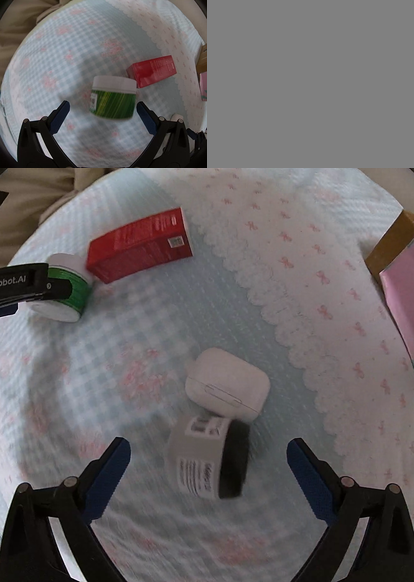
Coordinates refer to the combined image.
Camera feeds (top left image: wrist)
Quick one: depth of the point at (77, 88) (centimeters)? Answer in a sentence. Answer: The distance between the lens and the point at (77, 88) is 12.8 centimeters.
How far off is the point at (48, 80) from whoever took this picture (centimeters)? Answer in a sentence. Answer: From the lens, the point at (48, 80) is about 13.5 centimeters away.
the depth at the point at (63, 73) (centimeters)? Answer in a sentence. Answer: In this image, the depth of the point at (63, 73) is roughly 13.5 centimeters.
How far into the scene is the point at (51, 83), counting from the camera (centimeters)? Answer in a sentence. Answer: Relative to the camera, the point at (51, 83) sits at a depth of 13.4 centimeters.
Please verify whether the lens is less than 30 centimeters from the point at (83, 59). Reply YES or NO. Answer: YES.
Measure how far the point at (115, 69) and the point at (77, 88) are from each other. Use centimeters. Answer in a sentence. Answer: The actual distance between the point at (115, 69) and the point at (77, 88) is close to 7.1 centimeters.
